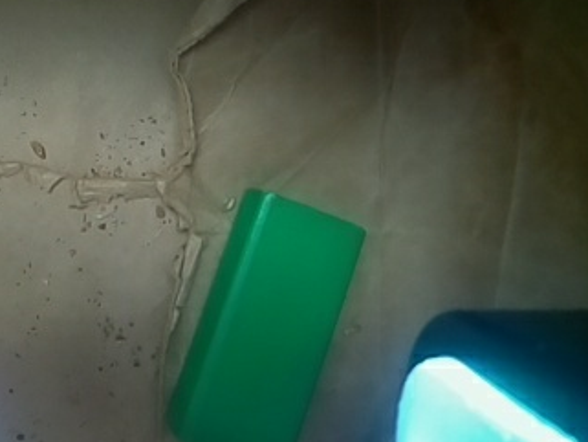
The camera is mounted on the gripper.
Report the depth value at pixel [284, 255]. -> around 6.4 inches
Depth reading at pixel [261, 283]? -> around 6.3 inches
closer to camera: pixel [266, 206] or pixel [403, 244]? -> pixel [266, 206]
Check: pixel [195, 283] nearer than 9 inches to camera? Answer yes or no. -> yes
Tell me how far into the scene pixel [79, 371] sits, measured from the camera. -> around 6.3 inches
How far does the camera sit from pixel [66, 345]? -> around 6.3 inches
